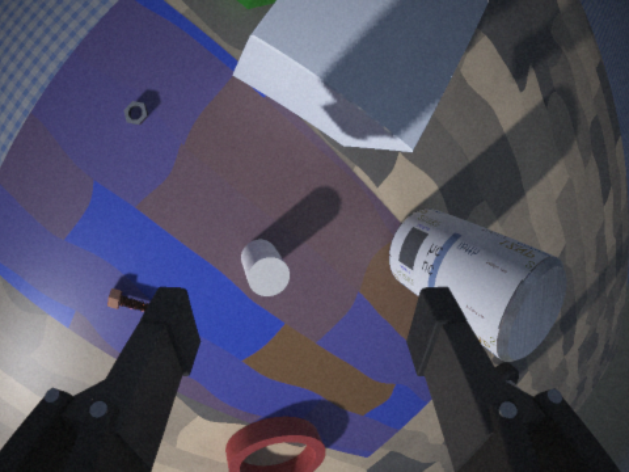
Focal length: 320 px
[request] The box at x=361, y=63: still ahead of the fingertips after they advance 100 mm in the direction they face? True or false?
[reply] false
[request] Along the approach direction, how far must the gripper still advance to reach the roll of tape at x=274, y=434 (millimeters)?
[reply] 53
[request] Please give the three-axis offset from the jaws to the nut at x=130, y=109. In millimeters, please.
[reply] 101 to the left / 64 up / 94 forward
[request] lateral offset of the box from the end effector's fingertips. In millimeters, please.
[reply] 23 to the right
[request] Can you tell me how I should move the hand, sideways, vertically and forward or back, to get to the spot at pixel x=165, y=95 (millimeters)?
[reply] 82 to the left / 70 up / 106 forward
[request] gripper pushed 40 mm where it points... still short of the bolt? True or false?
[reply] true
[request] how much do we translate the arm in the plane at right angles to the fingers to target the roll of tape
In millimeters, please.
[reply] 23 to the left / 193 down
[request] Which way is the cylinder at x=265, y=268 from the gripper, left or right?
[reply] left
